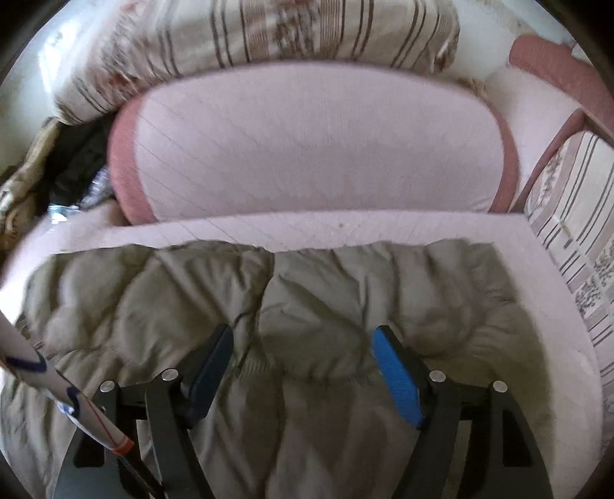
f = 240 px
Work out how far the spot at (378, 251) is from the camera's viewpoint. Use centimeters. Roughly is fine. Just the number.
15

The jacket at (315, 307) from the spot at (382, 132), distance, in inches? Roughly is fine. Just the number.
11

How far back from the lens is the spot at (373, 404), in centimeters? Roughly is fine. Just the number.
10

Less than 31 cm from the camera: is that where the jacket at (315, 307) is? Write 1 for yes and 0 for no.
1

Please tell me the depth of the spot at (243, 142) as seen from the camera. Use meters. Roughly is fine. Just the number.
0.27

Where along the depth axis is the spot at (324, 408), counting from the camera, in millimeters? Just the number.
96

